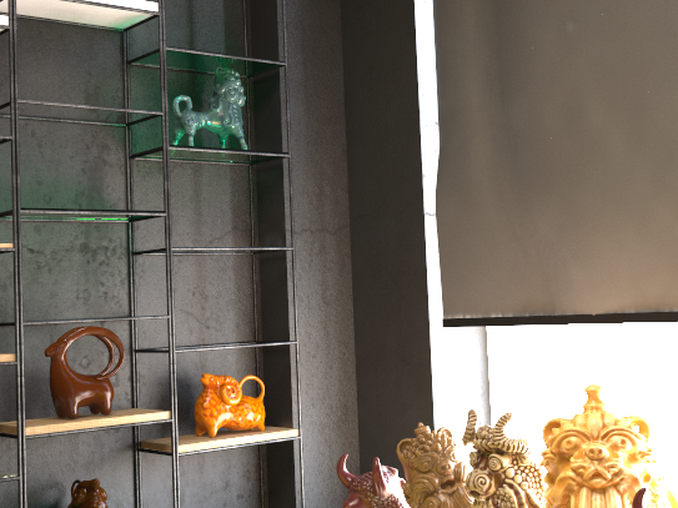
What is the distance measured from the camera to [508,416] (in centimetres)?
273

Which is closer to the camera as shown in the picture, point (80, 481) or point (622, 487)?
point (622, 487)

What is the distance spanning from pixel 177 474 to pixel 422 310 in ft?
3.28

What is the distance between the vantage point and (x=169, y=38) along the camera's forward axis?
4064mm

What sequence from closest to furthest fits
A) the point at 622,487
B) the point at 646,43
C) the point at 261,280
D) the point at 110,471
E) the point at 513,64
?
the point at 622,487, the point at 646,43, the point at 513,64, the point at 110,471, the point at 261,280

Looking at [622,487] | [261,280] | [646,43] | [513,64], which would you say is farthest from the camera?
[261,280]

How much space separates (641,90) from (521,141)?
486mm

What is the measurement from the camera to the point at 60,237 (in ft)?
12.4

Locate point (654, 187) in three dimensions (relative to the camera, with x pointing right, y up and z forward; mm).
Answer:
(907, 190, 3103)

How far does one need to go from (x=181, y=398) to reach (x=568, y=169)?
1621 mm

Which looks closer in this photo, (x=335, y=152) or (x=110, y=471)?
(x=110, y=471)

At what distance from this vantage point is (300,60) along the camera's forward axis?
418 cm

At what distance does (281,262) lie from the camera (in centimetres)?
412

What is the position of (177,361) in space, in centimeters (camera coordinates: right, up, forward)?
(-57, -38, 401)

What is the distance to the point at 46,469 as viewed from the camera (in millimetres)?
3703

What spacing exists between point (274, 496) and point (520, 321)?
1228 millimetres

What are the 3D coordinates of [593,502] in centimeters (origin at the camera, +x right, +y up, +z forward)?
(57, -55, 243)

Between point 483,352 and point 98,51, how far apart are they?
68.3 inches

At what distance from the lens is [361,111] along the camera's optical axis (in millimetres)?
4210

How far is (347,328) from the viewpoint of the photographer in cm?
424

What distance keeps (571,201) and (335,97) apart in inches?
49.9

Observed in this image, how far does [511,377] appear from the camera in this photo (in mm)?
4134

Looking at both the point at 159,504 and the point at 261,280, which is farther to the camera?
the point at 261,280
